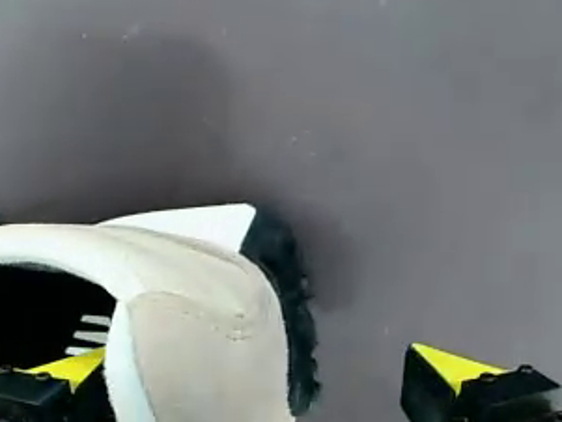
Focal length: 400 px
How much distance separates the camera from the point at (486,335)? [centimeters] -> about 17.1cm
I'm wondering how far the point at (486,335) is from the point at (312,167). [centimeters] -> about 12.0cm
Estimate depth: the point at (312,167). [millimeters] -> about 171mm
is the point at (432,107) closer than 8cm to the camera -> no
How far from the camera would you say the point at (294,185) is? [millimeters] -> about 170mm
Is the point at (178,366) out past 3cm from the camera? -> yes
